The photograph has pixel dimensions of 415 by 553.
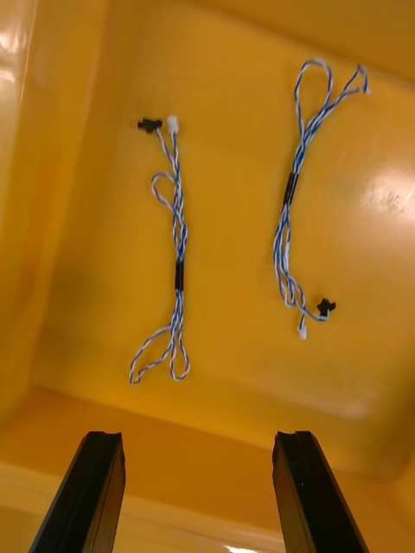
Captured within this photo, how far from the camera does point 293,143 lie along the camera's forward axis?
204 millimetres

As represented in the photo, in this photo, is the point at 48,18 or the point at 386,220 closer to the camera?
the point at 48,18

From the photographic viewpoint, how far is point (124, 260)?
0.22 metres

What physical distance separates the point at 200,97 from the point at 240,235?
85 mm

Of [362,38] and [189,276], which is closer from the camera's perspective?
[362,38]

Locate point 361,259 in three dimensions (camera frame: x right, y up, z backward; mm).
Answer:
(106, 11, -223)

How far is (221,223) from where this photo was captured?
0.22m

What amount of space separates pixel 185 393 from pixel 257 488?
0.08 meters

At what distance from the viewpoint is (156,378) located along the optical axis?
9.76 inches

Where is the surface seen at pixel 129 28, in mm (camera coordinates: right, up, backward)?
(-40, 138, -188)

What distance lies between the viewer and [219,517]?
205mm

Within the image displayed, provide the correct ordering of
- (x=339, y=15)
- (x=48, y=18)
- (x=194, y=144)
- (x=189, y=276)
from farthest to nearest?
(x=189, y=276), (x=194, y=144), (x=339, y=15), (x=48, y=18)

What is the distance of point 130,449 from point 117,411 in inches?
1.32

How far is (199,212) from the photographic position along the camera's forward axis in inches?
8.46

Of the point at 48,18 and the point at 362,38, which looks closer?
the point at 48,18

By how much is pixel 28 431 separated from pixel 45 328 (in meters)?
0.07

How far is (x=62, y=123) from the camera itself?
18.6 centimetres

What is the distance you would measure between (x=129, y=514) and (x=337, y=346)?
17.3 cm

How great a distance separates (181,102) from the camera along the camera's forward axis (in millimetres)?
198

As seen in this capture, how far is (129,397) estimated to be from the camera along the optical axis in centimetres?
25.3

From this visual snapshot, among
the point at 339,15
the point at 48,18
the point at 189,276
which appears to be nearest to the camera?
the point at 48,18

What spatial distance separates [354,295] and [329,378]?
65 mm

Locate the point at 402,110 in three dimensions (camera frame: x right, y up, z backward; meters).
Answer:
(0.119, 0.098, -0.199)
